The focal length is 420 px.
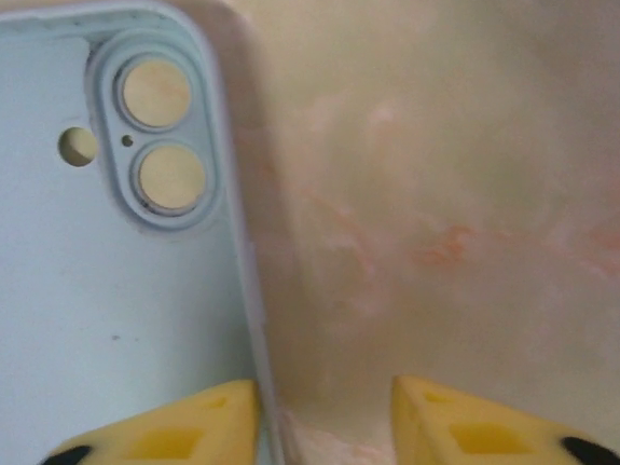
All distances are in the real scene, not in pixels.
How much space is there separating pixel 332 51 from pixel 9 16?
0.065 meters

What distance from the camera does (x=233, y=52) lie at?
0.290 feet

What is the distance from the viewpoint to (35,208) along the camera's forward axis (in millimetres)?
88

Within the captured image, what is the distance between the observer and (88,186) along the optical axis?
89 mm

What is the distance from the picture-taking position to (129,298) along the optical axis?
0.093 metres

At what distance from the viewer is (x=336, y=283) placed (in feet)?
0.321

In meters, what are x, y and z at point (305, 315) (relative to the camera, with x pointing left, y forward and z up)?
(0.001, 0.098, -0.019)

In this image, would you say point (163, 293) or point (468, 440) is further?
point (163, 293)

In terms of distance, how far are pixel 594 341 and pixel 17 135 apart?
0.144 m

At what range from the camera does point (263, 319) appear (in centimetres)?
9.7

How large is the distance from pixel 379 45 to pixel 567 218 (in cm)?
6.2

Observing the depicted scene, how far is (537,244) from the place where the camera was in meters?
0.101

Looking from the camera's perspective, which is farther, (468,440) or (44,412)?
(44,412)

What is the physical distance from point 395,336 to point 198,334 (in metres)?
0.046

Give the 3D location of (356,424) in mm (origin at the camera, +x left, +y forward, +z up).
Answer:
(-11, 103, -48)

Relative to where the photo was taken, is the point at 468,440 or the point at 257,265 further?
the point at 257,265

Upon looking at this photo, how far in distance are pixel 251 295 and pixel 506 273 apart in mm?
62

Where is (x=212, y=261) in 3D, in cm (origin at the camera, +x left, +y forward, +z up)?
(2.2, 9.4, -0.6)

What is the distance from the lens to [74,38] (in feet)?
0.278

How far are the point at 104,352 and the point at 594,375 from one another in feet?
0.401

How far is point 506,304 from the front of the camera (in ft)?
0.337
